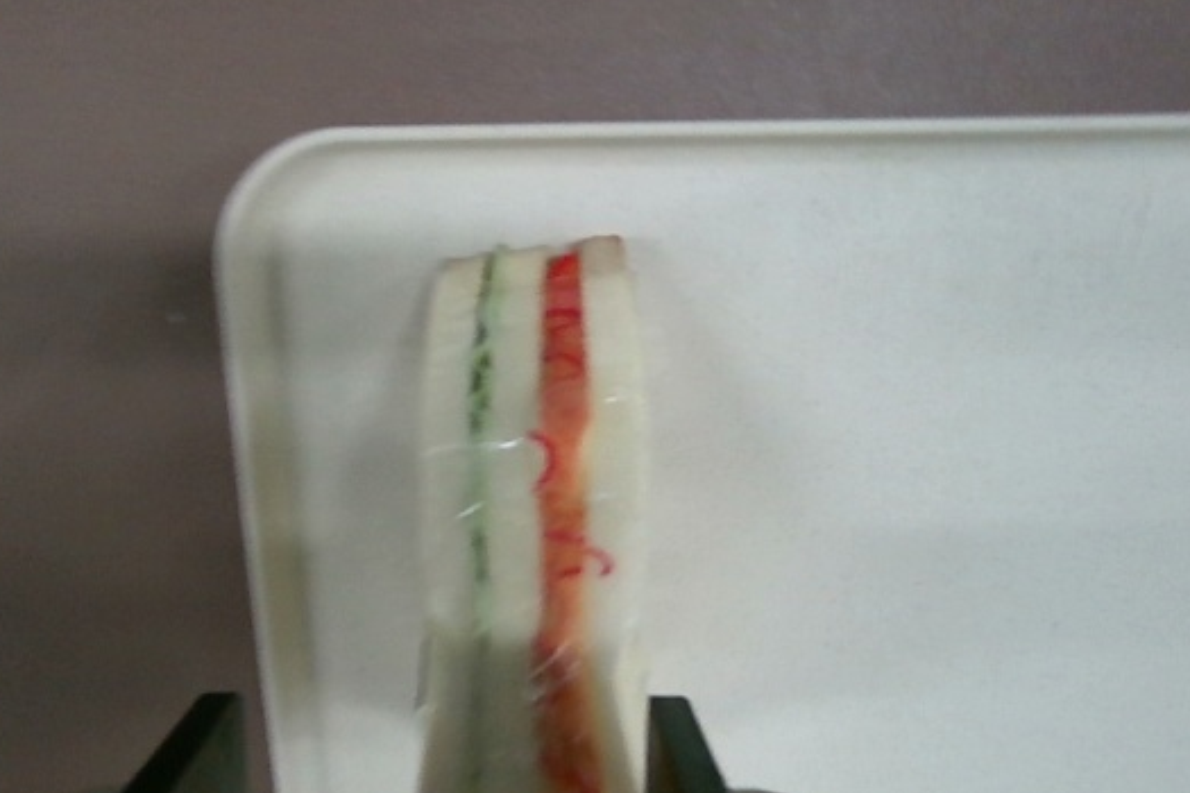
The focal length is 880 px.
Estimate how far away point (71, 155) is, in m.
0.225
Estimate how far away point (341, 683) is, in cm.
26.2
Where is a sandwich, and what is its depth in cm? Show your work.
Position in the image: (533, 587)
Edges: (422, 604), (638, 604)
Apparent size = 638 - 422 = 216 px
Physical size ≈ 4.2 cm
Distance from the camera = focal length × physical size / apparent size = 880 × 4.2 / 216 = 17.1 cm
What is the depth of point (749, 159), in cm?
22.0
